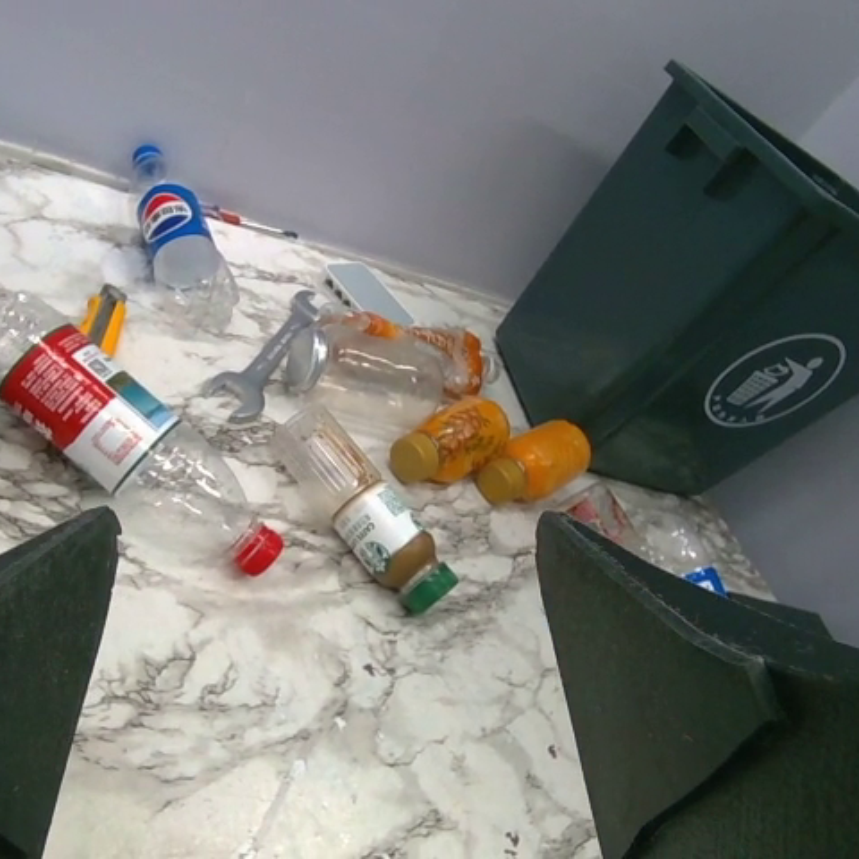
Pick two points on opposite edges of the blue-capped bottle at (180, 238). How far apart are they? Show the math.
True span: about 5.5 cm
Edges: (148, 253), (207, 226)
Apparent span = sqrt((207 - 148)^2 + (253 - 226)^2) = 65 px
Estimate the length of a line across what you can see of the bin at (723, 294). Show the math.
True span: about 33.1 cm
Edges: (574, 222), (835, 407)
Apparent span = sqrt((835 - 574)^2 + (407 - 222)^2) = 320 px
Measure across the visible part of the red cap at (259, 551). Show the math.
True span: about 3.3 cm
Edges: (241, 570), (277, 533)
Apparent span = sqrt((277 - 241)^2 + (570 - 533)^2) = 52 px
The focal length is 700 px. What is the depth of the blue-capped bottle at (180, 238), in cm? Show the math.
Distance = focal length * true span / apparent span = 700 * 5.5 / 65 = 59.2 cm
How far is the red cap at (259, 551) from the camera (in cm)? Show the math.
Distance = focal length * true span / apparent span = 700 * 3.3 / 52 = 44.4 cm
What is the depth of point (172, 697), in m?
0.390
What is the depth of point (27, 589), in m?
0.108
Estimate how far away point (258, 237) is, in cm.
75.8
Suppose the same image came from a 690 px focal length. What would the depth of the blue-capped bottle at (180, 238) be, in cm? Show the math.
Distance = focal length * true span / apparent span = 690 * 5.5 / 65 = 58.4 cm
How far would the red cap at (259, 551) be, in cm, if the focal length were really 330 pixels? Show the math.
Distance = focal length * true span / apparent span = 330 * 3.3 / 52 = 20.9 cm
